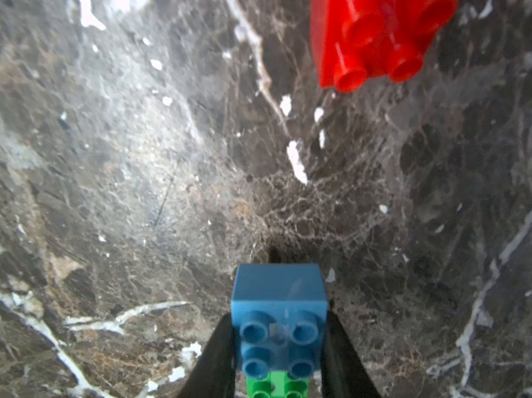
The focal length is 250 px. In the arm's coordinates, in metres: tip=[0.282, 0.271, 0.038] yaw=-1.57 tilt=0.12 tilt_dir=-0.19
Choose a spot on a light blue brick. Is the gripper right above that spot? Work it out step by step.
Light blue brick: at (280, 301)
Where the gripper would land: (275, 325)
Gap right in the image ≈ 0.001 m
Gap up in the image ≈ 0.020 m
Image right, in the arm's axes = (cos(yaw), sin(yaw)) = (cos(-1.57), sin(-1.57)) = (0.001, -1.000)
Image up, in the arm's axes = (-sin(yaw), cos(yaw)) = (1.000, 0.001)
Move = gap right · image right + gap up · image up = 0.001 · (0.001, -1.000) + 0.020 · (1.000, 0.001) = (0.020, -0.001) m
Target = tip + move = (0.282, 0.271) + (0.020, -0.001) = (0.302, 0.270) m
Distance to move = √(0.020² + (-0.001)²) = 0.02002 m
Lined up (within 0.02 m)? 0.02002 ≥ 0.02, so no
